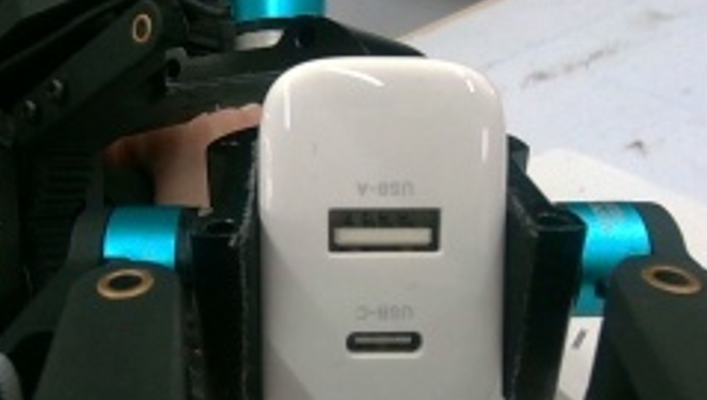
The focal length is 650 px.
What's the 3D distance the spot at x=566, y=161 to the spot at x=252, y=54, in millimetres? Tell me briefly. Just about 194 mm.
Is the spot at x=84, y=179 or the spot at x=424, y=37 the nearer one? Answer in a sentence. The spot at x=84, y=179 sits closer.
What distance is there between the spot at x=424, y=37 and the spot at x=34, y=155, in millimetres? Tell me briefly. Just about 486 mm.
